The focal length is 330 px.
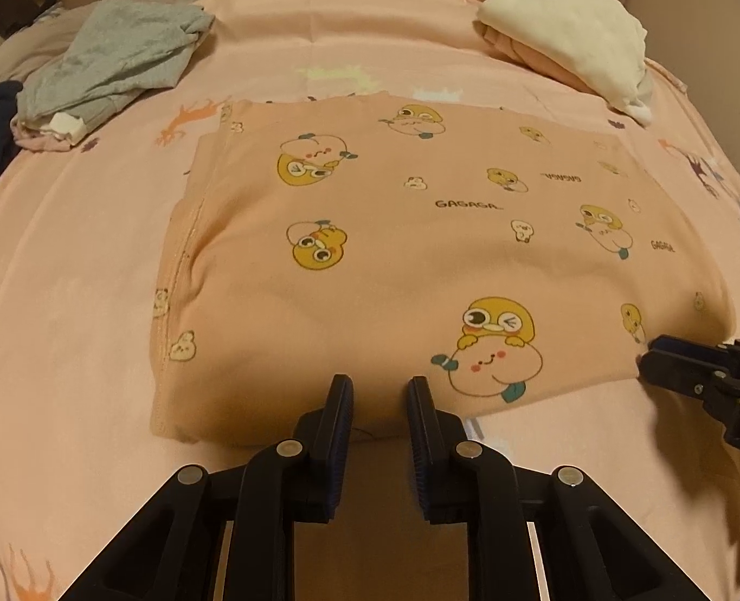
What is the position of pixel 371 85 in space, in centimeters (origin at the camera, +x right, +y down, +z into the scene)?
(-0.1, -19.7, 26.2)

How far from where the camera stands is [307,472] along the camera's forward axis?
0.228 ft

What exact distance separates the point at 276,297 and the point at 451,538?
0.110 m

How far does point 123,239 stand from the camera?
0.510 ft

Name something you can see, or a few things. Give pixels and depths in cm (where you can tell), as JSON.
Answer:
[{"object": "crumpled grey garment", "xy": [115, 55]}, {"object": "bed", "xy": [88, 309]}, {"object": "peach printed garment", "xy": [414, 233], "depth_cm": 14.3}]

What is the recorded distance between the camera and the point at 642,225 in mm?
169

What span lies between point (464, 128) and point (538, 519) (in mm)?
232

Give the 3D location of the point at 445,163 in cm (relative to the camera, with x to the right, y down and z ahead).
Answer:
(4.4, -8.0, 18.1)

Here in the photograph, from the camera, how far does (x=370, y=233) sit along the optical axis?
14.2cm

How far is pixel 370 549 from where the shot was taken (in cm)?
9.0

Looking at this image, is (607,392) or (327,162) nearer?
(607,392)

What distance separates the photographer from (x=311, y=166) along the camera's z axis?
172 millimetres

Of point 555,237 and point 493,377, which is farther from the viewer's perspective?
point 555,237

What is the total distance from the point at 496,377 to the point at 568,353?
1.57 inches

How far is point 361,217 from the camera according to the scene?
148mm

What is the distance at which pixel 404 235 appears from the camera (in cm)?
14.2

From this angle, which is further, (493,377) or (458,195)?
(458,195)

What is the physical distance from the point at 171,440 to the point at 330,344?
0.246 feet
